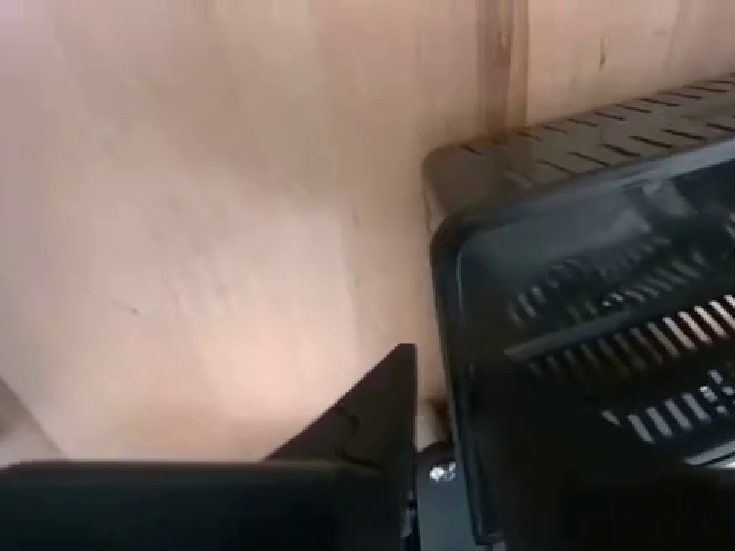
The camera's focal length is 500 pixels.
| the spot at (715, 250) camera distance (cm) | 15.1 |
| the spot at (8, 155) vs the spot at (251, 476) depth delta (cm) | 7.3 |
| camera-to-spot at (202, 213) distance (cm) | 12.5 |
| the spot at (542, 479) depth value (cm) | 6.7 |
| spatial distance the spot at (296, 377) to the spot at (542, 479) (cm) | 10.8 |
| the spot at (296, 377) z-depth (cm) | 16.4 |
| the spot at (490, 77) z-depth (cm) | 12.1 |
